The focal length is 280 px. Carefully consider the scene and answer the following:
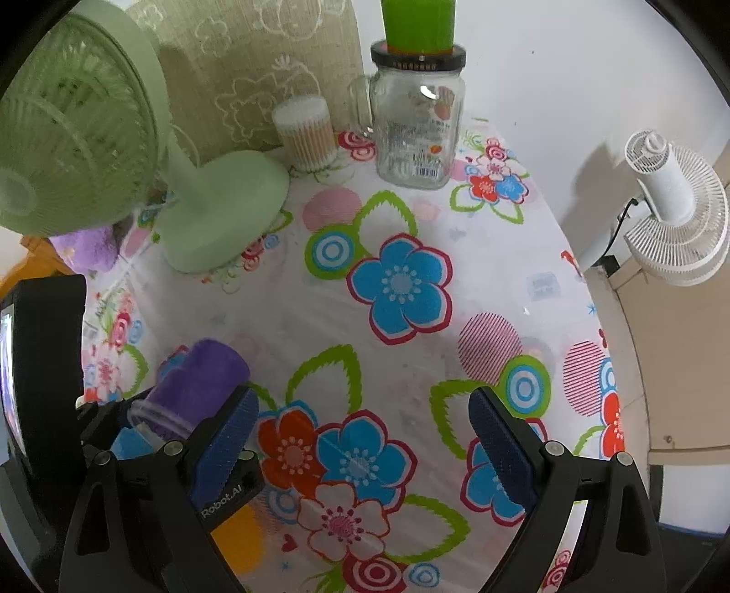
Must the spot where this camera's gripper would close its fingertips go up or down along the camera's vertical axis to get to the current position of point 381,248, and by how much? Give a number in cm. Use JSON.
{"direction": "up", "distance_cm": 9.1}

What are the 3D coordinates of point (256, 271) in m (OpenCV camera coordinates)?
(-0.100, -0.038, 0.248)

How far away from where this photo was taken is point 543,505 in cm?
4.6

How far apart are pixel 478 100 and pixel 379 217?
254mm

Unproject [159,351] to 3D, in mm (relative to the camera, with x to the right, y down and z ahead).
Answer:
(-209, 41, 233)

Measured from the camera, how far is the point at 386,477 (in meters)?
0.177

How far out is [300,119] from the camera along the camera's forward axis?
222mm

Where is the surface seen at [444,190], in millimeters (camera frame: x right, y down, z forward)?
(82, -122, 256)

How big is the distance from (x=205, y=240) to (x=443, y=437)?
282mm

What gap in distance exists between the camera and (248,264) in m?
0.252

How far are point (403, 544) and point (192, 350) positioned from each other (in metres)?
0.212

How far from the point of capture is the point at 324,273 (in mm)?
238

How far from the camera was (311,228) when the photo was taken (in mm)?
255

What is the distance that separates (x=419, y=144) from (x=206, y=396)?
0.245 m

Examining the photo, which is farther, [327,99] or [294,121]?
[327,99]

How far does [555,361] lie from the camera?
188mm

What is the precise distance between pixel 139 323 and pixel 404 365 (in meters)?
0.293

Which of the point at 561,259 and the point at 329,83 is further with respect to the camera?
the point at 329,83

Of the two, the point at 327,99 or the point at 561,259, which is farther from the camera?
the point at 327,99

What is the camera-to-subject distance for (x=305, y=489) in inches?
7.03

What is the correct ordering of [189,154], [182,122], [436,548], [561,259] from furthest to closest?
1. [189,154]
2. [182,122]
3. [561,259]
4. [436,548]

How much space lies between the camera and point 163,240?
0.270 metres

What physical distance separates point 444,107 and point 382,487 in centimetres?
28.9

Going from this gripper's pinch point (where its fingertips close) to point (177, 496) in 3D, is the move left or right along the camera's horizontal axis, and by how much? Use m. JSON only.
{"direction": "left", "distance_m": 0.049}

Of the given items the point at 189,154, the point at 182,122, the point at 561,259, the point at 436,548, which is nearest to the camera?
the point at 436,548

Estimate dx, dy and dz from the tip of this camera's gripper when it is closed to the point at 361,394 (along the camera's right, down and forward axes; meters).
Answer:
(-0.002, 0.024, 0.071)

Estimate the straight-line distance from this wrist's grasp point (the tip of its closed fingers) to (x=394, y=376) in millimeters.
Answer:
76
